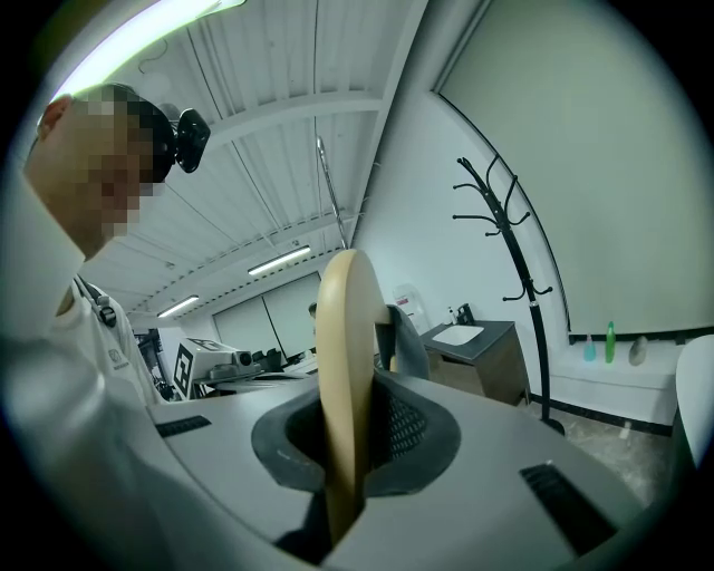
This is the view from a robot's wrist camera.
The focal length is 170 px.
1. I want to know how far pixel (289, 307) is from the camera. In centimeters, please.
Its depth is about 434.4 cm.
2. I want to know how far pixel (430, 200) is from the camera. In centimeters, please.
Its depth is about 133.1 cm.
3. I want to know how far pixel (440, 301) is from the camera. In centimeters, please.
Its depth is about 175.3 cm.
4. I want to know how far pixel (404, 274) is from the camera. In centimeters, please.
Its depth is about 232.2 cm.
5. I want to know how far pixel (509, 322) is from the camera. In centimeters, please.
Its depth is about 96.1 cm.
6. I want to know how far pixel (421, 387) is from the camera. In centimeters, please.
Its depth is about 7.9 cm.
